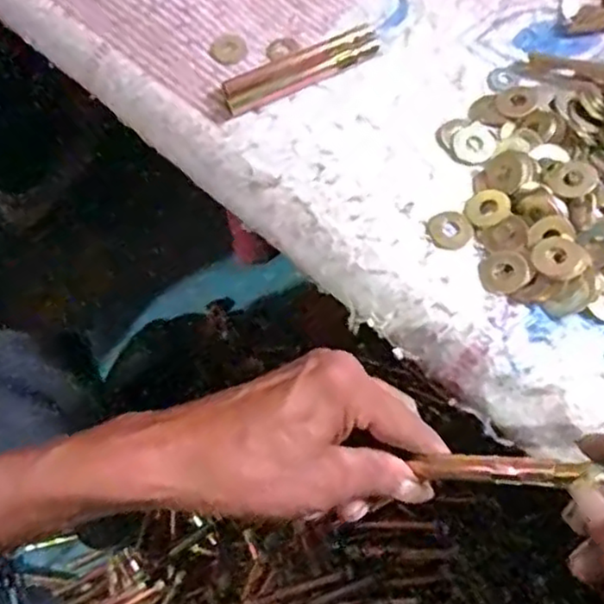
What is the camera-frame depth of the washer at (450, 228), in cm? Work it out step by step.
Edges: (426, 230), (474, 230)
True size parallel to the image plane ≈ 2.7 cm
Size in pixels = 474 - 426 = 48 px
Focal length ≈ 690 px
Distance = focal length × true size / size in pixels = 690 × 2.7 / 48 = 38.8 cm
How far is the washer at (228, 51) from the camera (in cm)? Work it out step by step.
Edges: (208, 50), (248, 50)
True size parallel to the image plane ≈ 2.6 cm
Size in pixels = 248 - 208 = 40 px
Distance = focal length × true size / size in pixels = 690 × 2.6 / 40 = 44.9 cm
